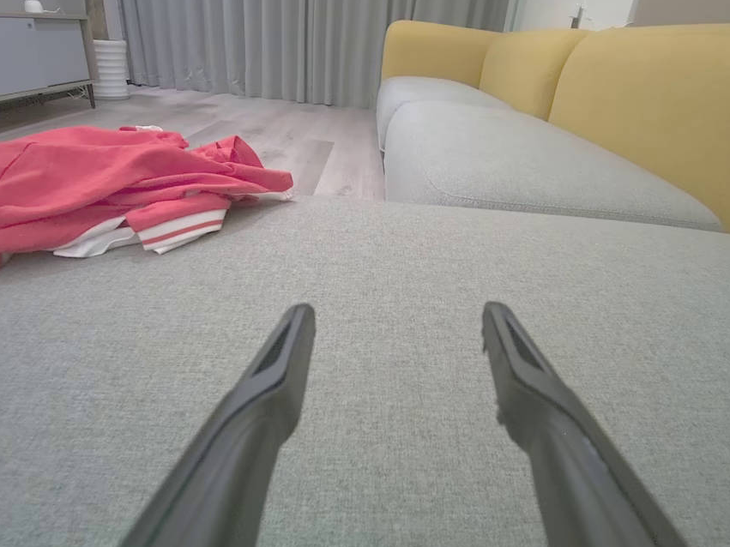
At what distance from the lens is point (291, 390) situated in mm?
83

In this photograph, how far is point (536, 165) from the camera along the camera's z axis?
74.1cm

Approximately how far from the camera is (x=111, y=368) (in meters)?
0.218

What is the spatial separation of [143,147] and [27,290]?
12.9 cm

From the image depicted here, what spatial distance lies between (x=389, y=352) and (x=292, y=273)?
0.101m

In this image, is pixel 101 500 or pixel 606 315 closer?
pixel 101 500

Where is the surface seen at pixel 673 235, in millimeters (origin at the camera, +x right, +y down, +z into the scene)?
(343, -43, 437)

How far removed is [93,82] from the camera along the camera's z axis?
2.601m

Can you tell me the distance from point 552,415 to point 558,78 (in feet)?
5.979

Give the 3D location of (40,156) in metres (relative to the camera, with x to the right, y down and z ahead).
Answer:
(-0.241, -0.087, 0.325)

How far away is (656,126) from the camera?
945 mm

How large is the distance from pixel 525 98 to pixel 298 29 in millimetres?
2332

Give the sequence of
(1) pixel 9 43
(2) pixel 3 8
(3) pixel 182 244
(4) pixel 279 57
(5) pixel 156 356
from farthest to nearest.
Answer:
1. (4) pixel 279 57
2. (2) pixel 3 8
3. (1) pixel 9 43
4. (3) pixel 182 244
5. (5) pixel 156 356

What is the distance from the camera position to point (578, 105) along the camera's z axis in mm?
1358

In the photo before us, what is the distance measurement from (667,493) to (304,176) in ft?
5.614

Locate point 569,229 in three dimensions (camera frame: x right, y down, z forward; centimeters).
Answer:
(21.1, -4.6, 41.8)

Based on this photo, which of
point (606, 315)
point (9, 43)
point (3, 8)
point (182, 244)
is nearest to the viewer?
point (606, 315)

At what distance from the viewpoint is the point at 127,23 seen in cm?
339.0

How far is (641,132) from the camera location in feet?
3.283

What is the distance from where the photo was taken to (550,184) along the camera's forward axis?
680mm

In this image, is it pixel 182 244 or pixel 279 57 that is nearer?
pixel 182 244

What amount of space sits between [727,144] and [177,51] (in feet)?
12.566

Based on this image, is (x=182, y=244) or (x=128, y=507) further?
(x=182, y=244)
